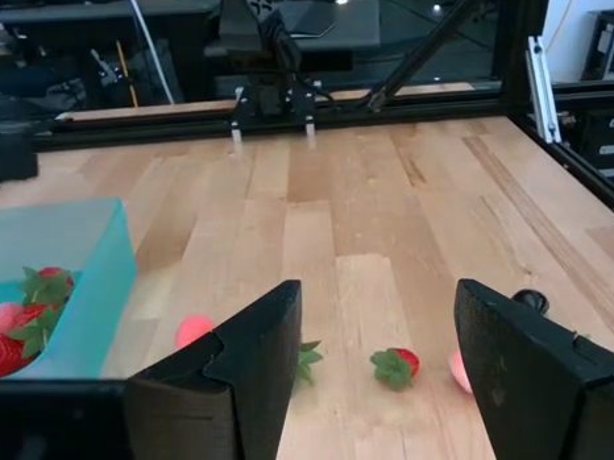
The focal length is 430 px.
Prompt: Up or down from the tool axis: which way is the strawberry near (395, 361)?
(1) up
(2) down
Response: (2) down

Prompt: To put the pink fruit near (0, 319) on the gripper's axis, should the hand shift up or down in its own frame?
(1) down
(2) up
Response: (1) down

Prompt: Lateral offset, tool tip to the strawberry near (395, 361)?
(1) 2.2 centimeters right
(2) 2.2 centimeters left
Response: (1) 2.2 centimeters right

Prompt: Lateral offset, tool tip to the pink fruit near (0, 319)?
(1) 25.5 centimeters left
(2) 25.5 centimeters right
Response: (1) 25.5 centimeters left

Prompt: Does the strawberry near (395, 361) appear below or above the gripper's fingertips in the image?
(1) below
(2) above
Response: (1) below

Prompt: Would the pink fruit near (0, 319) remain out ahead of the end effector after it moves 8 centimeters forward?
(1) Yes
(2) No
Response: (1) Yes

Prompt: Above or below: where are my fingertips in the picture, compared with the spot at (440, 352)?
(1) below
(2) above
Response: (2) above

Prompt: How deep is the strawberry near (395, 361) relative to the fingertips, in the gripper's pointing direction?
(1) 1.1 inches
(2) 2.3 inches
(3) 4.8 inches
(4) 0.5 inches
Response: (3) 4.8 inches

